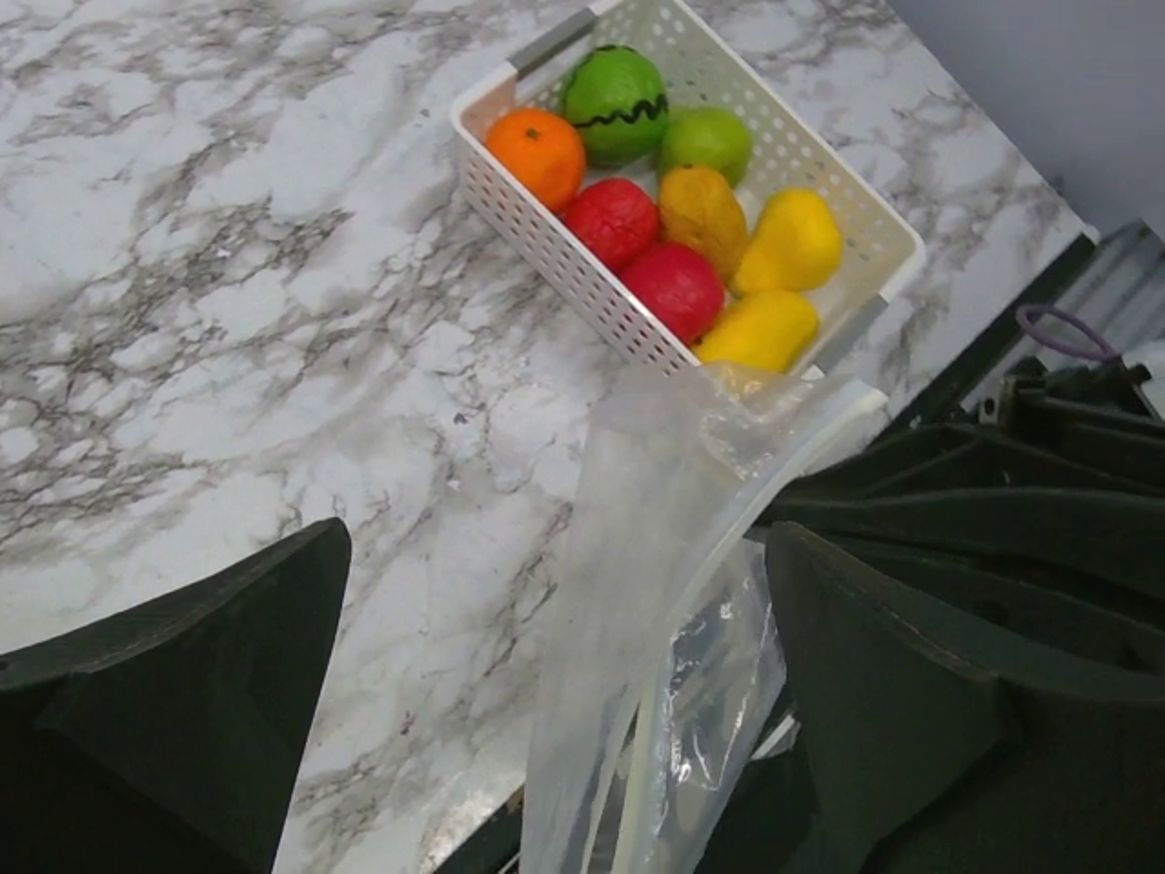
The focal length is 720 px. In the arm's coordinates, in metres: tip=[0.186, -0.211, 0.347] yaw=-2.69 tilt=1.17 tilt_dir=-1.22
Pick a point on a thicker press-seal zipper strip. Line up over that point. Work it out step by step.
Thicker press-seal zipper strip: pixel (825, 428)
Going straight down, the gripper lands at: (461, 618)
Offset right in the image ≈ 0.096 m
Offset up in the image ≈ 0.046 m
Image right, in the arm's axes = (cos(yaw), sin(yaw)) = (cos(-2.69), sin(-2.69)) = (-0.900, -0.436)
Image up, in the arm's axes = (-sin(yaw), cos(yaw)) = (0.436, -0.900)
Move = offset right × image right + offset up × image up = 0.096 × (-0.900, -0.436) + 0.046 × (0.436, -0.900) = (-0.066, -0.083) m
Target = tip + move = (0.186, -0.211) + (-0.066, -0.083) = (0.120, -0.294) m
Distance to move = √((-0.066)² + (-0.083)²) = 0.106 m
Lined up to begin with (within 0.02 m)? 0.106 ≥ 0.02, so no
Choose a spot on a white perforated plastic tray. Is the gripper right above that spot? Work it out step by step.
White perforated plastic tray: pixel (547, 223)
Going straight down, the gripper lands at: (461, 618)
Offset right in the image ≈ 0.038 m
Offset up in the image ≈ 0.246 m
Image right, in the arm's axes = (cos(yaw), sin(yaw)) = (cos(-2.69), sin(-2.69)) = (-0.900, -0.436)
Image up, in the arm's axes = (-sin(yaw), cos(yaw)) = (0.436, -0.900)
Move = offset right × image right + offset up × image up = 0.038 × (-0.900, -0.436) + 0.246 × (0.436, -0.900) = (0.073, -0.238) m
Target = tip + move = (0.186, -0.211) + (0.073, -0.238) = (0.259, -0.449) m
Distance to move = √(0.073² + (-0.238)²) = 0.249 m
Lined up (within 0.02 m)? 0.249 ≥ 0.02, so no
